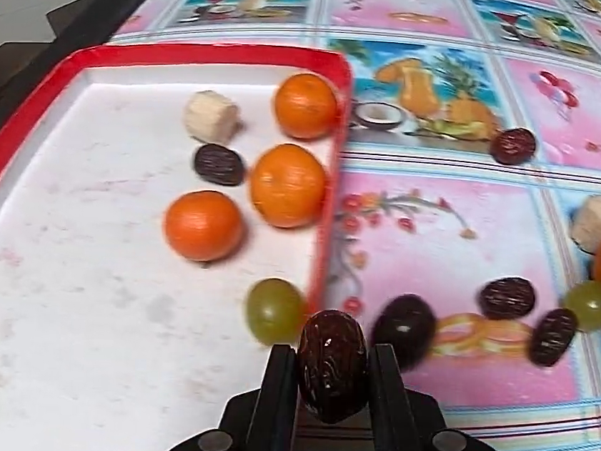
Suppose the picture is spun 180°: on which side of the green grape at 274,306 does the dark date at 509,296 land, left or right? left
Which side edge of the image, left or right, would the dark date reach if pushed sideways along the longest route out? left
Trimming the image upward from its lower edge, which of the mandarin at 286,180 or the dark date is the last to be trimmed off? the mandarin
